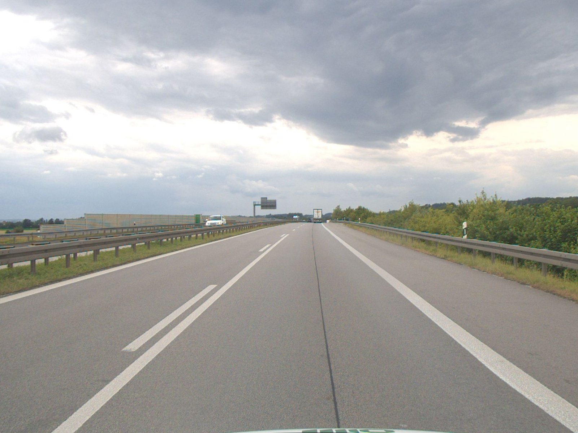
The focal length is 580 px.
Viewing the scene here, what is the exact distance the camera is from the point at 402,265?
1821 centimetres

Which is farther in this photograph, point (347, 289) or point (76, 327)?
point (347, 289)

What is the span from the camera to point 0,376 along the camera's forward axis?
560 cm

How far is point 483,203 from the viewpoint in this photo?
28.8 m

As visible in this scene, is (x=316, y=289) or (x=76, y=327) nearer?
(x=76, y=327)

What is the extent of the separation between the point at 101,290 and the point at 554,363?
345 inches

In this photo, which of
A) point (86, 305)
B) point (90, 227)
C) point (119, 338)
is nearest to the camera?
point (119, 338)

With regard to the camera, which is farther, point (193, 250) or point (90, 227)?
point (90, 227)

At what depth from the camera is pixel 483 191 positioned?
29636mm

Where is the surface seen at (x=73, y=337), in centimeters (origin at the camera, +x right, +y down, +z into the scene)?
(-265, 142, 734)

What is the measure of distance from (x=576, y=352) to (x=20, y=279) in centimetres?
1124

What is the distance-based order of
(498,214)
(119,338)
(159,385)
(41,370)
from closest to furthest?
(159,385) → (41,370) → (119,338) → (498,214)

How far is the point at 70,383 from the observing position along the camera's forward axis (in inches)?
211

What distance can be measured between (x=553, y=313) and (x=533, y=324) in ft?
3.62

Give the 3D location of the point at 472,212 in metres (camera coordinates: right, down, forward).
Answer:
(9.12, -0.20, 28.56)

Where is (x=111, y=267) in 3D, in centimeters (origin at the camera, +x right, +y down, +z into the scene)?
(-502, 139, 1682)

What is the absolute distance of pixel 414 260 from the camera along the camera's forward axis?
2007 cm

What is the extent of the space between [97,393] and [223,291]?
6.70m

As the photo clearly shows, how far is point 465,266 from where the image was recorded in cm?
1789

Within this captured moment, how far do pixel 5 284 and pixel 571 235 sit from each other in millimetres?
18435

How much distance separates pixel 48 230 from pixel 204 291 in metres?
45.9

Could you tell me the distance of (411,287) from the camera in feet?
40.9

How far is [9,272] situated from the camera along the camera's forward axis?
14.1m
